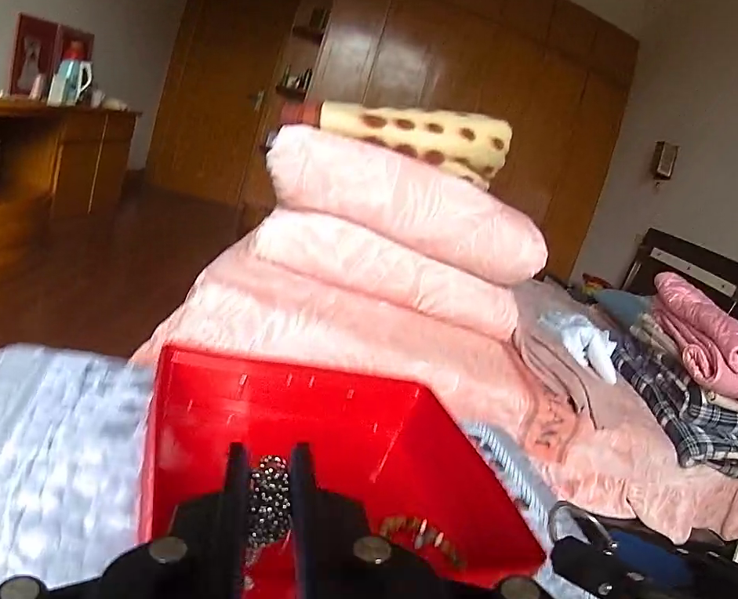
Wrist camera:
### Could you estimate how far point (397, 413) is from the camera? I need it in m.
0.461m

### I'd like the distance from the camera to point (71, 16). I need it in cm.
207.2cm

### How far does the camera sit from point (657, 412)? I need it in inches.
42.2in

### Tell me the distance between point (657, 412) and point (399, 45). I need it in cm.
300.3cm

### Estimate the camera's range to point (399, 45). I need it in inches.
124.7in

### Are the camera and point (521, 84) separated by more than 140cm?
Yes

